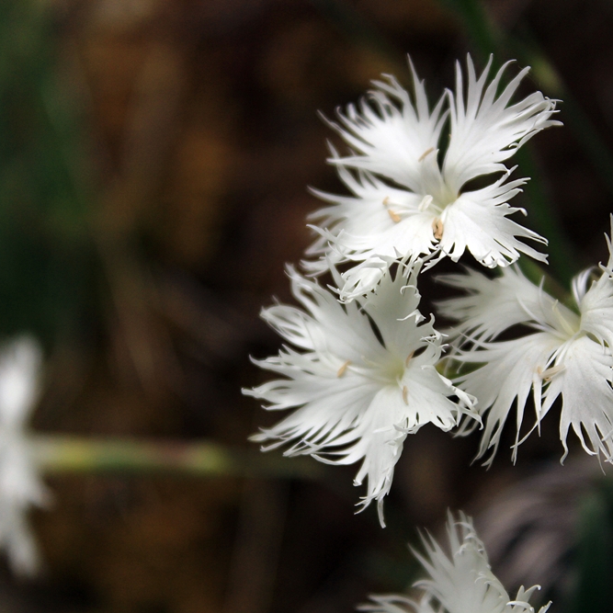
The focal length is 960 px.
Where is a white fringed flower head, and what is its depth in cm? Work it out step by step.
Position in the image: (357, 377)
Edge pixels: (354, 301), (363, 507)
Apparent size = √((363 − 354)² + (507 − 301)²) = 206 px
Physical size ≈ 2.4 cm
Depth = focal length × physical size / apparent size = 960 × 2.4 / 206 = 11.2 cm
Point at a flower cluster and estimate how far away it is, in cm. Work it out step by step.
Position in the image: (378, 293)
Edge pixels: (381, 521), (459, 65)
Apparent size = √((459 − 381)² + (521 − 65)²) = 463 px
Physical size ≈ 5.2 cm
Depth = focal length × physical size / apparent size = 960 × 5.2 / 463 = 10.8 cm
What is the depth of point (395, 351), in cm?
11.1
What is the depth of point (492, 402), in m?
0.103
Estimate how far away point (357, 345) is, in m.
0.112
